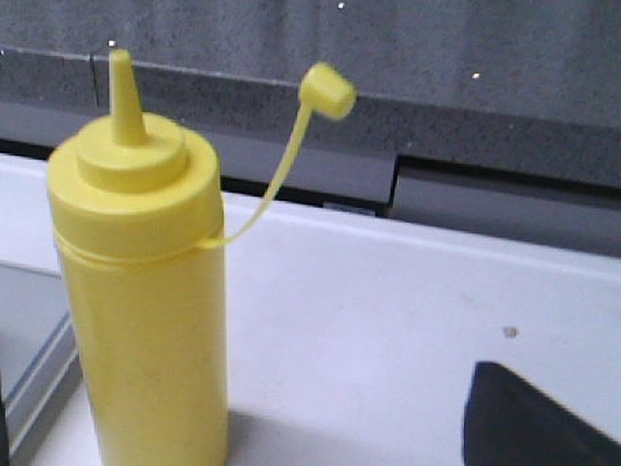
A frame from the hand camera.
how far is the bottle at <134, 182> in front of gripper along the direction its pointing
11.1 cm more.

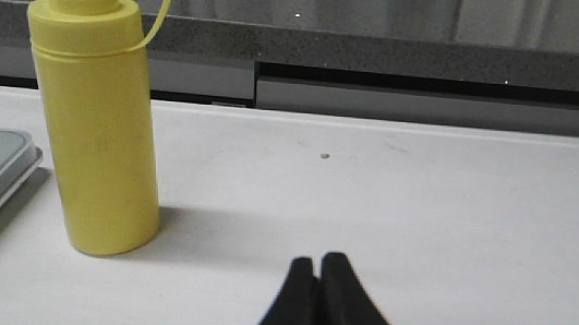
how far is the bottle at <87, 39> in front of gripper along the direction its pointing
19.9 cm more.

